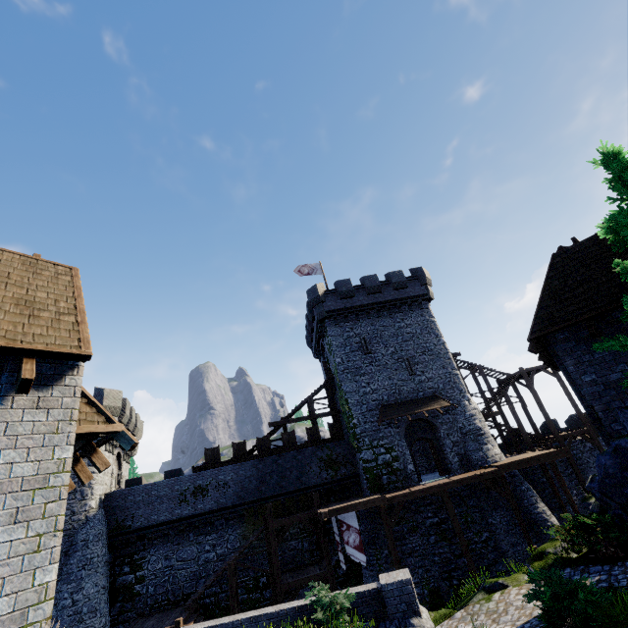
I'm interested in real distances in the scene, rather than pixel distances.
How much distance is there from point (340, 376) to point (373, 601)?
636 inches

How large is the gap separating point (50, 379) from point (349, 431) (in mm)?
22036

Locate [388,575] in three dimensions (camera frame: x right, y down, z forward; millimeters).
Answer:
(2459, 8679, 10422)

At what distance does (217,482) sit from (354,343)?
581 inches

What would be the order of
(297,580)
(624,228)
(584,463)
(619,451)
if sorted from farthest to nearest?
(584,463) > (297,580) > (624,228) > (619,451)

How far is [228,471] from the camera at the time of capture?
23047 mm

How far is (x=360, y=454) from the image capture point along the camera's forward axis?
2278 cm

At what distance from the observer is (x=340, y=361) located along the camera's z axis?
25969 mm

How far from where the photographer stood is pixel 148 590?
1980 cm

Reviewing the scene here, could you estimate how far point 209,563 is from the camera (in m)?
20.8

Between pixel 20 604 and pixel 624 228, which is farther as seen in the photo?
pixel 624 228

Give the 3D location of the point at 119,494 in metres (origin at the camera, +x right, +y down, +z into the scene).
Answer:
(-13.40, 12.39, 21.61)

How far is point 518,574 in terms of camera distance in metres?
13.1

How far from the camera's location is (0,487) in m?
4.14

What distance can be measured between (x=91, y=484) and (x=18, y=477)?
21.1m

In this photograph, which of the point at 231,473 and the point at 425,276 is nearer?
the point at 231,473

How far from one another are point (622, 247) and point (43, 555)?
13.4 meters

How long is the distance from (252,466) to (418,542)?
476 inches

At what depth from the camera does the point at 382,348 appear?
26.6 m

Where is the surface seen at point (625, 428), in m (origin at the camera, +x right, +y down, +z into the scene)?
(7.54, 2.77, 7.60)

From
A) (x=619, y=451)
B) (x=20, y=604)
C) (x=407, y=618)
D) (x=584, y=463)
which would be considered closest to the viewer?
(x=20, y=604)

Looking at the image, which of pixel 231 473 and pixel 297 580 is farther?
pixel 231 473

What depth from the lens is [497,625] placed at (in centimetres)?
1047
